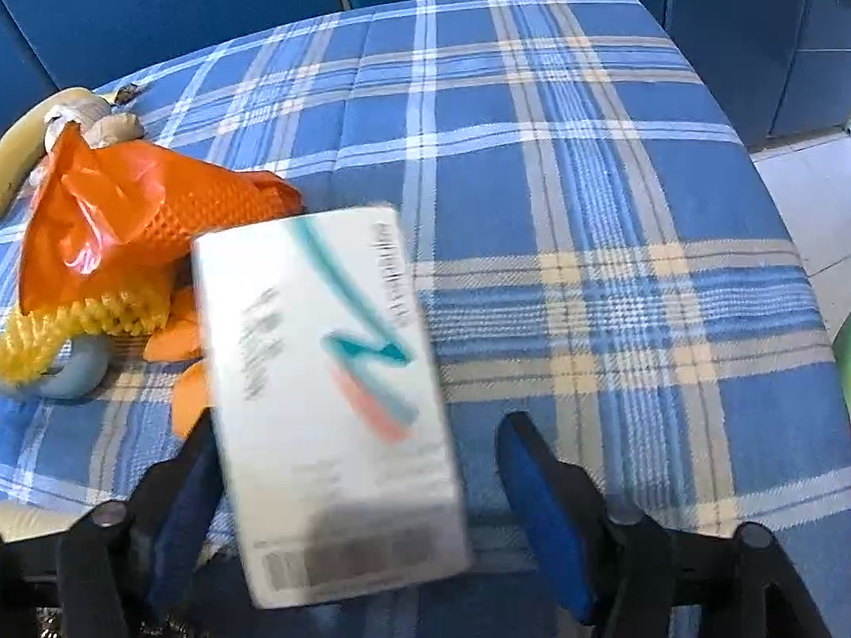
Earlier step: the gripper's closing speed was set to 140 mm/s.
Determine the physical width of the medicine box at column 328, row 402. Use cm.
5.1
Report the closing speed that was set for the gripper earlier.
140 mm/s
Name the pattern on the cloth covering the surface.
Plaid
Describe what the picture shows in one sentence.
A white box with teal and salmon stripes is between the dark jaws of a gripper above a blue plaid cloth, with an orange packet, a banana and other colorful items at the left.
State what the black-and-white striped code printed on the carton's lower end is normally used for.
Scanning to identify the product
